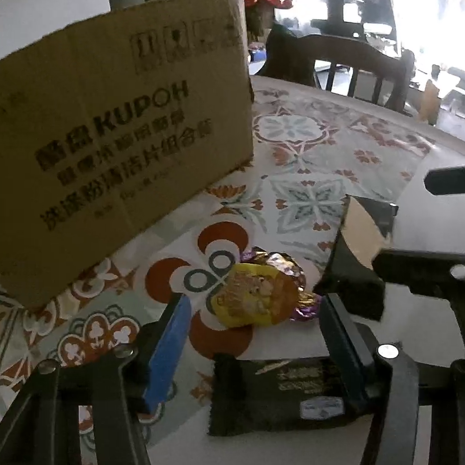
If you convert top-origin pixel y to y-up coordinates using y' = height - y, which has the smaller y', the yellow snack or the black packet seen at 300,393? the black packet
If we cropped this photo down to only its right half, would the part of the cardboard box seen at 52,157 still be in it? no
